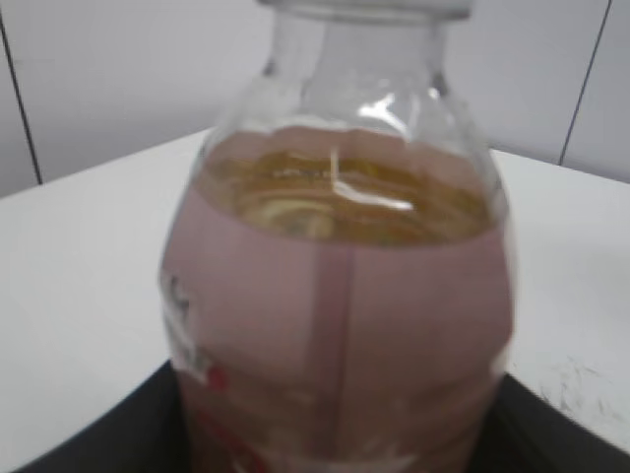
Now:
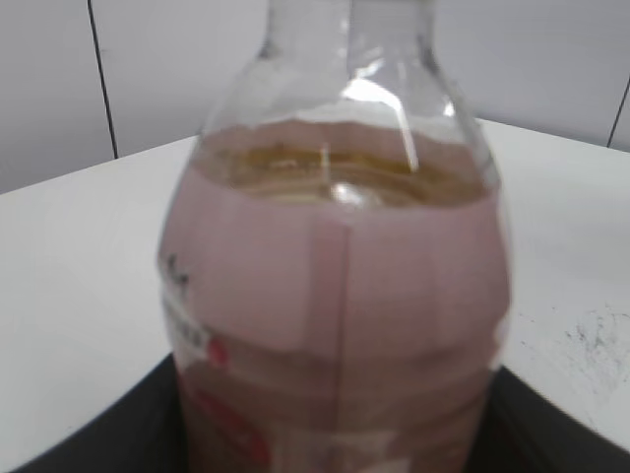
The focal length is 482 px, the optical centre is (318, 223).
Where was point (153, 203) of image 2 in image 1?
[69, 244]
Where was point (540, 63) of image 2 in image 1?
[495, 76]
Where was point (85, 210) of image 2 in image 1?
out of view
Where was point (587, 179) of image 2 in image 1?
[543, 201]
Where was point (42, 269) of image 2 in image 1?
out of view
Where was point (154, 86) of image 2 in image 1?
[79, 98]
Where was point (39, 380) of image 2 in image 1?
out of view
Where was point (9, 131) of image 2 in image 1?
out of view
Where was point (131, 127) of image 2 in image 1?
[54, 145]
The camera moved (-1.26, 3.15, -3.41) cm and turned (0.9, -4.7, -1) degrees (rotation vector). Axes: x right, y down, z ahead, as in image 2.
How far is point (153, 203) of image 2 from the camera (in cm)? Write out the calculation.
Same point in image 1: (69, 244)
Lens distortion: small
Without the rotation = (69, 244) rotated by (-0.9, 4.7, 1) degrees = (117, 247)
Shift in y = 247 - 203 = 44 px
Pixels from centre = 247 - 223 = 24 px
Depth = (focal length * move down - pixels from centre * move ahead) / shift = (482 * 3.15 - 24 * (-3.41)) / 44 = (1518.3 - (-81.84)) / 44 = 1600.14 / 44 = 36.4 cm
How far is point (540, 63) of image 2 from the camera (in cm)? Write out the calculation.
Same point in image 1: (495, 76)
Lens distortion: small
Without the rotation = (495, 76) rotated by (-0.9, 4.7, 1) degrees = (543, 83)
Shift in y = 83 - 63 = 20 px
Pixels from centre = 83 - 223 = -140 px
Depth = (focal length * move down - pixels from centre * move ahead) / shift = (482 * 3.15 - (-140) * (-3.41)) / 20 = (1518.3 - 477.4) / 20 = 1040.9 / 20 = 52.0 cm
